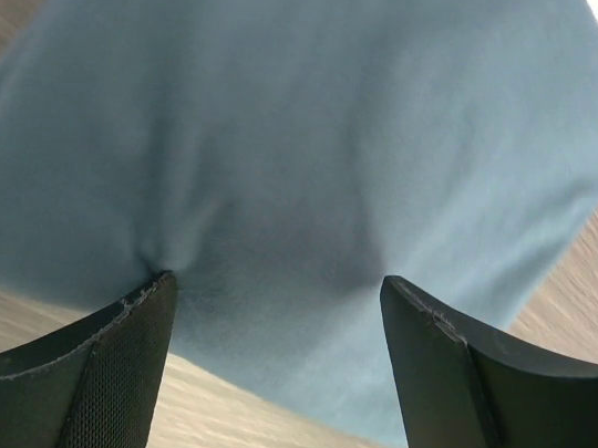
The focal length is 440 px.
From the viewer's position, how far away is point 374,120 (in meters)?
0.168

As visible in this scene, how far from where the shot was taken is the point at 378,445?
0.812 ft

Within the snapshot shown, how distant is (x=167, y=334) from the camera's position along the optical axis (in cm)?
13.6

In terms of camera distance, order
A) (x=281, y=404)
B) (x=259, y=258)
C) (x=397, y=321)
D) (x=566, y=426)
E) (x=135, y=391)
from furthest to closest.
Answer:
(x=281, y=404) > (x=259, y=258) > (x=397, y=321) > (x=135, y=391) > (x=566, y=426)

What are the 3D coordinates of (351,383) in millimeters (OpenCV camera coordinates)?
(26, 79, 216)

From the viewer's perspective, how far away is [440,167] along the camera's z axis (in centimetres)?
18.8

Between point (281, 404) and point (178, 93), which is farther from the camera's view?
point (281, 404)

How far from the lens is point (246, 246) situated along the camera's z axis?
0.163 metres

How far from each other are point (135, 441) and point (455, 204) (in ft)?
0.518

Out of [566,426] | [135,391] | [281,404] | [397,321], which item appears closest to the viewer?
[566,426]

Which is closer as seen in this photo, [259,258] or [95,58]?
[95,58]

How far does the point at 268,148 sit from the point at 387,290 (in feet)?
0.209

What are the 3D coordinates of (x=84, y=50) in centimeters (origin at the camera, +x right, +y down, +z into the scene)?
(-6.1, -5.0, 12.2)

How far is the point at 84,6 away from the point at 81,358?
0.097 metres

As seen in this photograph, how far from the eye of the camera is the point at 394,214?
185 mm

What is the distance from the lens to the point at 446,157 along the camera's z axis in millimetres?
188

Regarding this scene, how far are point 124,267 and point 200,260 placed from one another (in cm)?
2.6

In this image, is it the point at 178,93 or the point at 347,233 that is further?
the point at 347,233

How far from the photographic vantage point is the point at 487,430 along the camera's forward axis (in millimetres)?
73

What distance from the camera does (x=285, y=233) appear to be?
16.8 centimetres

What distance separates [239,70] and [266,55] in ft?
0.034

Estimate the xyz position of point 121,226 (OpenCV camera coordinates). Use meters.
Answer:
(-0.059, 0.001, 0.142)

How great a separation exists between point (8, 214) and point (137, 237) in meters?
0.038
